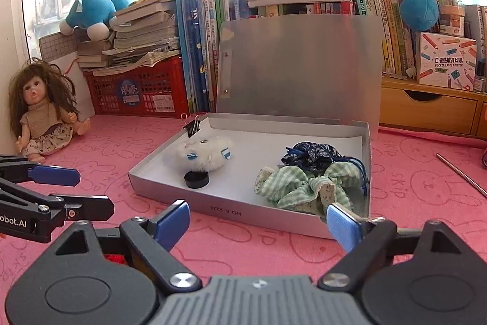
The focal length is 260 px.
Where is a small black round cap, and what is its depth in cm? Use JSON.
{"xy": [194, 179], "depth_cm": 33.2}
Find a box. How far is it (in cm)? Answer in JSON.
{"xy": [445, 62], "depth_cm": 35.9}
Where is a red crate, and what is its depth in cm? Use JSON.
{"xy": [153, 92], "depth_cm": 58.0}
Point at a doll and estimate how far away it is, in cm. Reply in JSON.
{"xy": [44, 119], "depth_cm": 45.7}
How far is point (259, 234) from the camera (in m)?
0.255
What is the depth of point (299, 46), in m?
0.448
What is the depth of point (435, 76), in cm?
37.9
